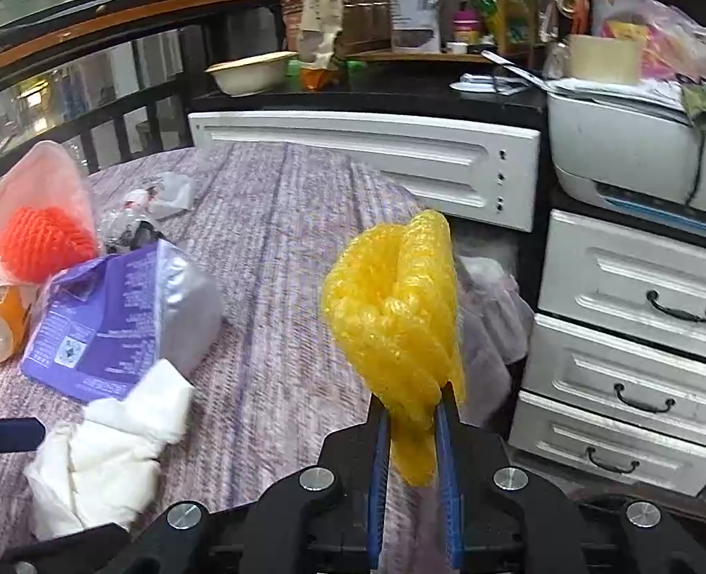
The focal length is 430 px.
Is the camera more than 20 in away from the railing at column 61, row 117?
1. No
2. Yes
2
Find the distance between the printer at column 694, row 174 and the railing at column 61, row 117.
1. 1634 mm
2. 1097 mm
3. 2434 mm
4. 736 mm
1
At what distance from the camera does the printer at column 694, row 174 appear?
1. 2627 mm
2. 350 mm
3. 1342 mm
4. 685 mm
2
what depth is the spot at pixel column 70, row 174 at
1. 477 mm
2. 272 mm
2
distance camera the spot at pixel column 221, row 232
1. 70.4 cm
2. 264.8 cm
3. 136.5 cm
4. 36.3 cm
4
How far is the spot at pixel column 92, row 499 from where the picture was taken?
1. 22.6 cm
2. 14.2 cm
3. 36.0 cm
2
